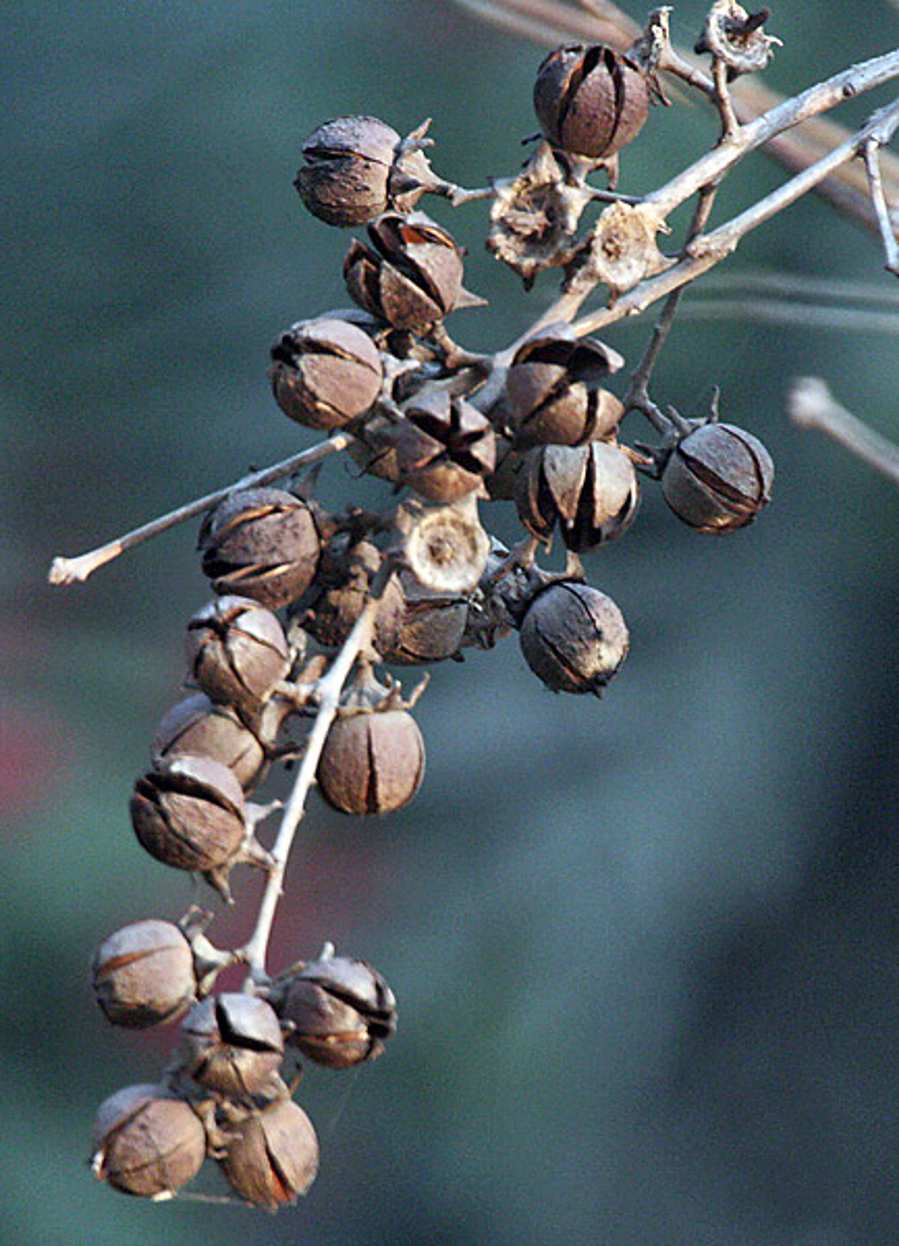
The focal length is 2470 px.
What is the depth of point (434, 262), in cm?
22.2
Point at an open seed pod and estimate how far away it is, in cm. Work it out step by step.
Location: (370, 752)
Endpoints: (364, 815), (368, 669)
Apparent size = √((368 − 364)² + (815 − 669)²) = 146 px
Physical size ≈ 1.3 cm
Distance = focal length × physical size ÷ apparent size = 2470 × 1.3 ÷ 146 = 22.0 cm
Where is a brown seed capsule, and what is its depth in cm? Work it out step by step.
Location: (194, 819)
Endpoints: (150, 771), (260, 867)
Apparent size = √((260 − 150)² + (867 − 771)²) = 146 px
Physical size ≈ 1.2 cm
Distance = focal length × physical size ÷ apparent size = 2470 × 1.2 ÷ 146 = 20.3 cm
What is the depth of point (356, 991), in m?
0.208
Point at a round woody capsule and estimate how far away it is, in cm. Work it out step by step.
Location: (360, 171)
Endpoints: (300, 171), (428, 173)
Apparent size = √((428 − 300)² + (173 − 171)²) = 128 px
Physical size ≈ 1.3 cm
Distance = focal length × physical size ÷ apparent size = 2470 × 1.3 ÷ 128 = 25.1 cm
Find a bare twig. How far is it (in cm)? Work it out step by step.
Location: (308, 775)
Endpoints: (250, 987), (387, 559)
Apparent size = √((387 − 250)² + (987 − 559)²) = 449 px
Physical size ≈ 3.9 cm
Distance = focal length × physical size ÷ apparent size = 2470 × 3.9 ÷ 449 = 21.5 cm
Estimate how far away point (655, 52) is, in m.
0.241
